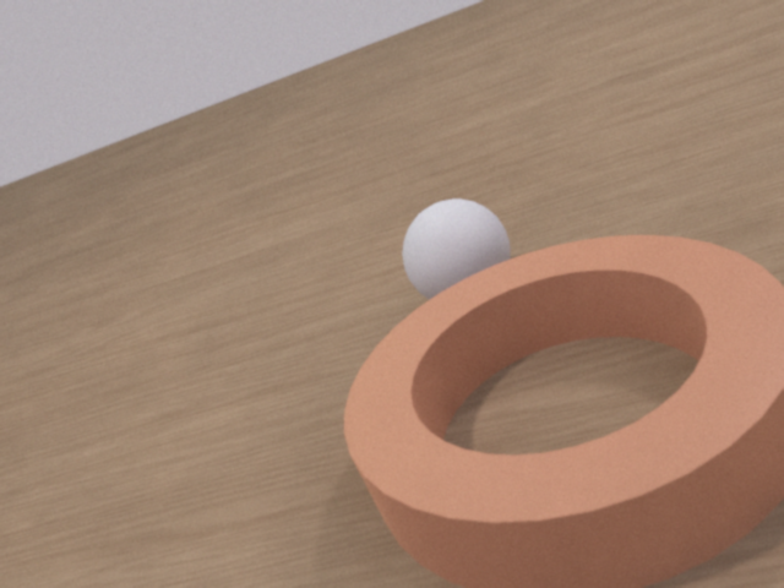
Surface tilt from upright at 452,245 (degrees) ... 33
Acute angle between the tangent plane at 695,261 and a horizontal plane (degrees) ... 0
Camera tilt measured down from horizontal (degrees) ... 26
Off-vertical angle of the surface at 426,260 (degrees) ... 25
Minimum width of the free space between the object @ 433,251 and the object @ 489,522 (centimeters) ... 1
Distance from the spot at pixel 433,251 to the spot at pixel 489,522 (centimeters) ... 12
